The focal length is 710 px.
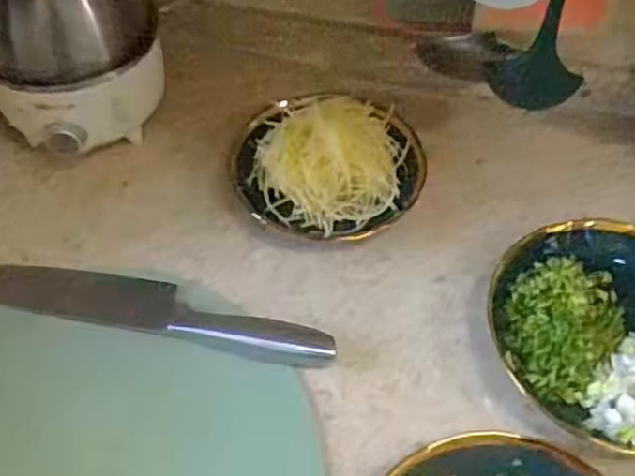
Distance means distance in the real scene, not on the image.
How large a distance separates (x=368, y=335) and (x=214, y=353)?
4.68 inches

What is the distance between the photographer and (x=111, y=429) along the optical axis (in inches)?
19.20

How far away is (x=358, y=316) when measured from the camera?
1.849ft

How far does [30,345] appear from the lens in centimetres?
52.3

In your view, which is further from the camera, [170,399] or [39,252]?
[39,252]

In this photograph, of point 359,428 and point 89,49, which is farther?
point 89,49

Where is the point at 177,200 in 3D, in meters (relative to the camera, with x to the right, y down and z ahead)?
(-0.120, -0.032, 0.615)

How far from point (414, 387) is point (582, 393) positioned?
121 millimetres

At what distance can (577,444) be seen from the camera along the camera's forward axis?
1.635ft

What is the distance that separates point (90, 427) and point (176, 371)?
6.7 centimetres

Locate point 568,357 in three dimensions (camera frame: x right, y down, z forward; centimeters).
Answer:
(18.1, 8.6, 50.2)

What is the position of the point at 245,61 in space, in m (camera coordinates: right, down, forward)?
(-0.073, -0.178, 0.718)

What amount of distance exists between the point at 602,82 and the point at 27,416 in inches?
22.61

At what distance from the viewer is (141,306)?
54.2 centimetres

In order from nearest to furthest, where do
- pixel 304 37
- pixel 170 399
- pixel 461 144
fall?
pixel 170 399, pixel 461 144, pixel 304 37

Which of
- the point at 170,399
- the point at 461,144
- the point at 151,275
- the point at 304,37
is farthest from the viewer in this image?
the point at 304,37

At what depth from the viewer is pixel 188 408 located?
50.0cm

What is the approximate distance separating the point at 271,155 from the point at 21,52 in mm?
216

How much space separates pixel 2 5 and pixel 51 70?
0.059 m

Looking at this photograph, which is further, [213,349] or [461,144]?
[461,144]

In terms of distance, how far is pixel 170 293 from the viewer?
55.5 centimetres

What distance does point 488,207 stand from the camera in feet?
2.033

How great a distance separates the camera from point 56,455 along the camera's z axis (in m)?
0.480
